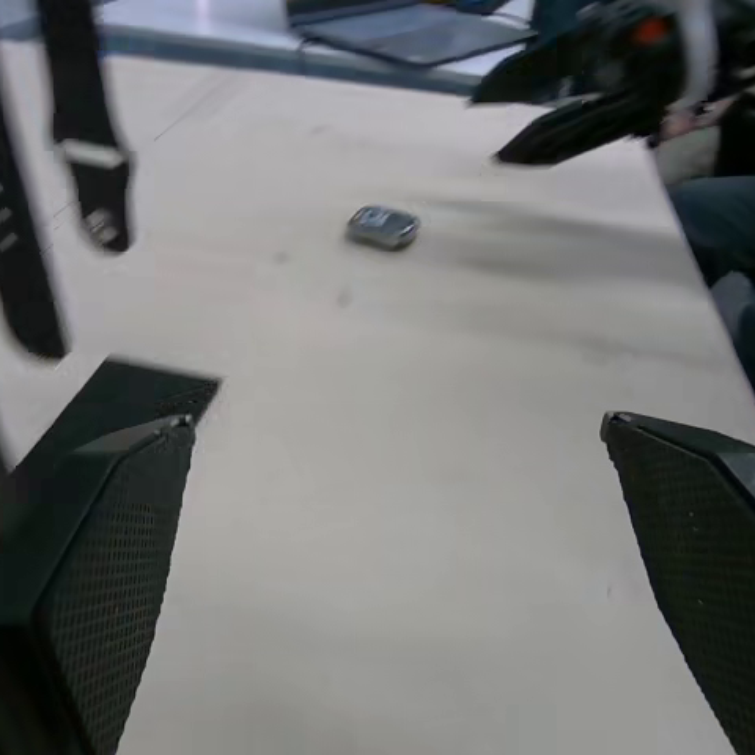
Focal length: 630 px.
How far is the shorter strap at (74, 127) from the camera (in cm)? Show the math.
Real size ≈ 1.6 cm
Endpoints: (53, 132), (111, 119)
Size in pixels = √((111 - 53)² + (132 - 119)²) = 59 px
Depth = focal length · real size / size in pixels = 630 · 1.6 / 59 = 17.1 cm
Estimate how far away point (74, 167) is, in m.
0.169
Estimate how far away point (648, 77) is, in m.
0.325
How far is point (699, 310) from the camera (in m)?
0.363
